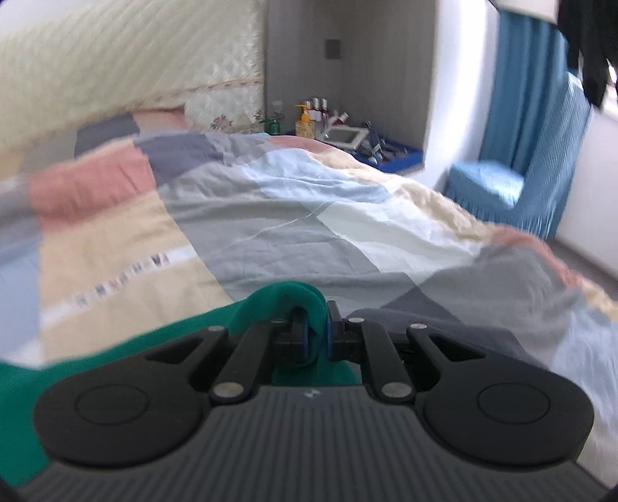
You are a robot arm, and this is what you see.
Say the depth of the spot at (527, 80).
The distance from the camera to the spot at (527, 80) is 950 mm.
What depth would a depth sensor at the camera report for the spot at (129, 99)?
Looking through the camera, the spot at (129, 99) is about 627 mm away.
Less than 580 mm from the camera: is that where the spot at (341, 125) is?
No.
need distance the spot at (129, 99) to the spot at (221, 214)
From the spot at (129, 99) to the spot at (221, 214) it is 598 mm.
